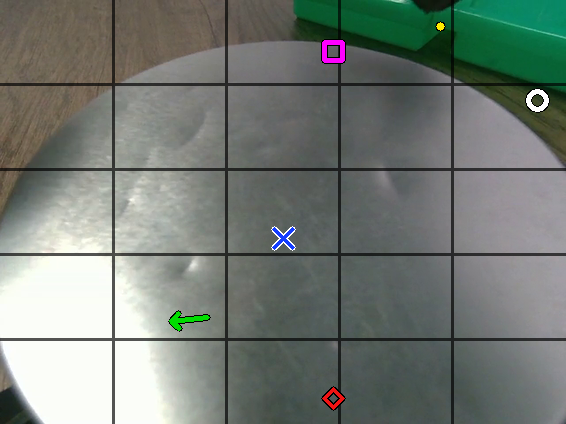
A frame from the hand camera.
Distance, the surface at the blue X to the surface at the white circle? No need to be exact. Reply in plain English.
I'd say 0.20 metres.
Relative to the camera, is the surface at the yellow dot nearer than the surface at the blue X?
no
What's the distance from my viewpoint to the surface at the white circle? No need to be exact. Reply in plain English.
0.18 metres, roughly.
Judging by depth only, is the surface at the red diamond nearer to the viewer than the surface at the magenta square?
yes
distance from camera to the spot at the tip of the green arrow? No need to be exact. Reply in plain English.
Maybe 0.04 metres.
